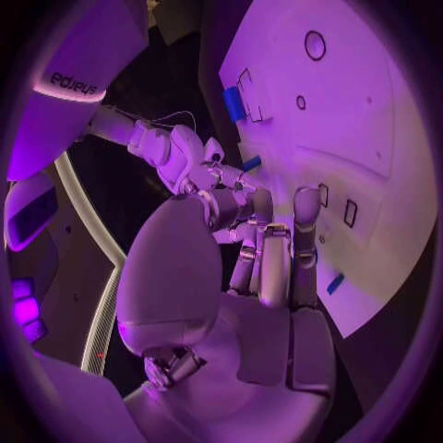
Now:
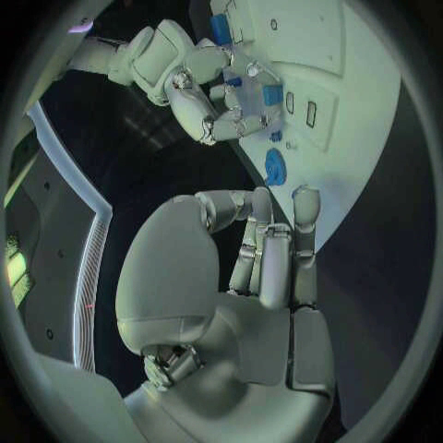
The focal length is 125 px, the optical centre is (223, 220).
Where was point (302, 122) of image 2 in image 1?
[338, 219]
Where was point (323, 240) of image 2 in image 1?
[358, 327]
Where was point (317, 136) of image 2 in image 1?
[357, 236]
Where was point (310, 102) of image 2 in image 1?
[349, 201]
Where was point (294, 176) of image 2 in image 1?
[327, 265]
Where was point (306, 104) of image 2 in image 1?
[345, 202]
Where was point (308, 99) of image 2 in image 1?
[347, 197]
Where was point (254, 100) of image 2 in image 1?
[276, 181]
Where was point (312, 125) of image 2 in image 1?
[351, 225]
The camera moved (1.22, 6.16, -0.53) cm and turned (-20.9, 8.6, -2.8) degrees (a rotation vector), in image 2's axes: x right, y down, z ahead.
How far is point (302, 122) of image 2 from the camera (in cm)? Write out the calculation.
Same point in image 1: (338, 219)
Lens distortion: too large to triangulate
Estimated depth ~ 11.5 cm
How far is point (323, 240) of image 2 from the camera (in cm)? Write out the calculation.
Same point in image 1: (358, 327)
Lens distortion: too large to triangulate
Estimated depth ~ 15.4 cm
